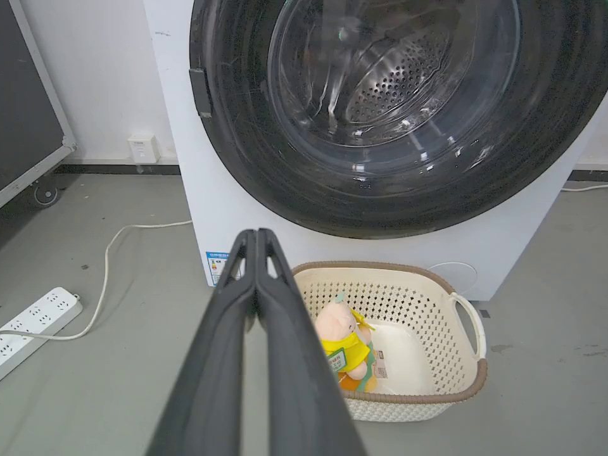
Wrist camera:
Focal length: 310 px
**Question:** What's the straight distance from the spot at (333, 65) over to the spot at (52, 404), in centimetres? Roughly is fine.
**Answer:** roughly 76 centimetres

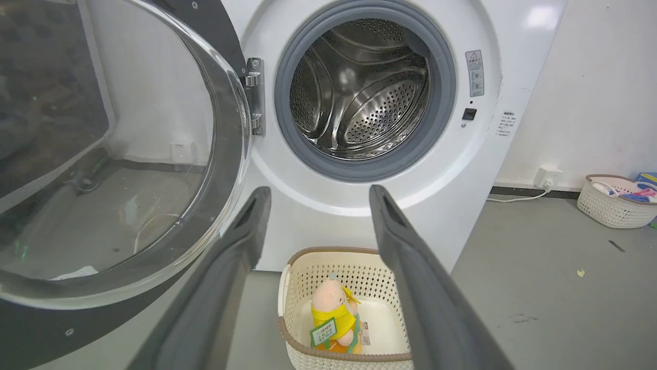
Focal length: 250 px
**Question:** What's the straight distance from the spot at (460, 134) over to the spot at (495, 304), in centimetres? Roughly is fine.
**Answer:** roughly 50 centimetres

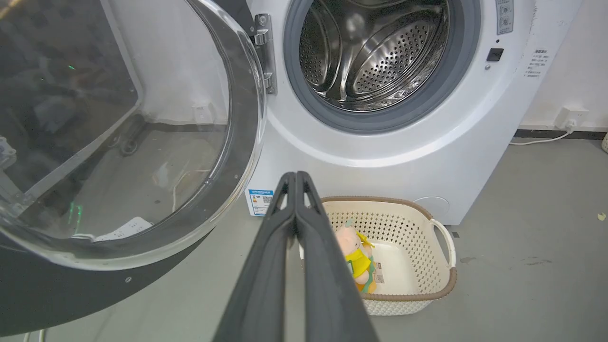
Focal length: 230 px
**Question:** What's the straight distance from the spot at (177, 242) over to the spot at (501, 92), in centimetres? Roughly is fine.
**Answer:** roughly 58 centimetres

